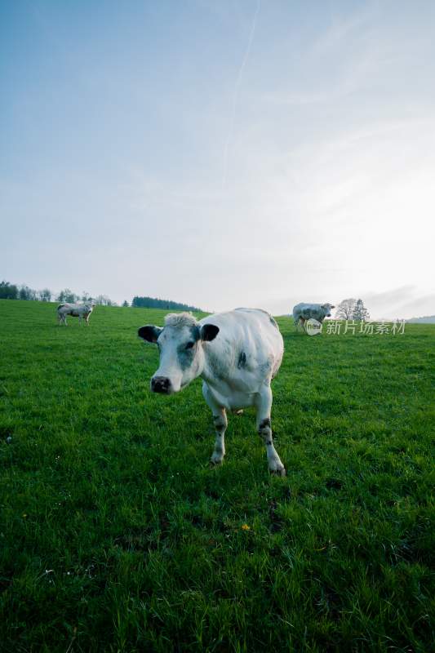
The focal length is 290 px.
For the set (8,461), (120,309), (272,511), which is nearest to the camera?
(272,511)

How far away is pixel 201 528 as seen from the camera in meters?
3.14

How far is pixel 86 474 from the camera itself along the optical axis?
13.7 ft

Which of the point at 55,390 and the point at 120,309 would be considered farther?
the point at 120,309

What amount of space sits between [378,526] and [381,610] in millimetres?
910

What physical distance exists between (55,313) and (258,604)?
4200cm

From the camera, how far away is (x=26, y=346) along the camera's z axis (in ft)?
51.8

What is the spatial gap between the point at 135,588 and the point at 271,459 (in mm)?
2375

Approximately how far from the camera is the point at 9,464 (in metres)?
4.50

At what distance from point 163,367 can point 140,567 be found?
183 cm

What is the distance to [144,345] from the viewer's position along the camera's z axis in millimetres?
17406

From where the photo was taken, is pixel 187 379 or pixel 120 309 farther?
pixel 120 309

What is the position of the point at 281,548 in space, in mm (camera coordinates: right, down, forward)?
(615, 2114, 2777)

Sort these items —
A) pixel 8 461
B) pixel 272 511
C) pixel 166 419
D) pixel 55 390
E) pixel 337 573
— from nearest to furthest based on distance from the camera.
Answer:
pixel 337 573 → pixel 272 511 → pixel 8 461 → pixel 166 419 → pixel 55 390

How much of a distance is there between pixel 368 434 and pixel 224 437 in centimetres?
261

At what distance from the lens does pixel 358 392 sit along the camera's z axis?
7.74 m

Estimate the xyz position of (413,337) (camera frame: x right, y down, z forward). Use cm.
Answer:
(1218, 69, 1811)

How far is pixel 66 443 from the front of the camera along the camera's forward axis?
4.97m

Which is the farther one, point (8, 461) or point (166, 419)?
point (166, 419)

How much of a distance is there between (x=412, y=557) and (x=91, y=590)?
9.40 feet

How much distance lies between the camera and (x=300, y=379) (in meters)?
9.40

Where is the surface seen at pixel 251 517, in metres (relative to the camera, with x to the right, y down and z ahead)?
(0.38, 2.13, 3.25)

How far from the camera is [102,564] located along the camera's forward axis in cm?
272
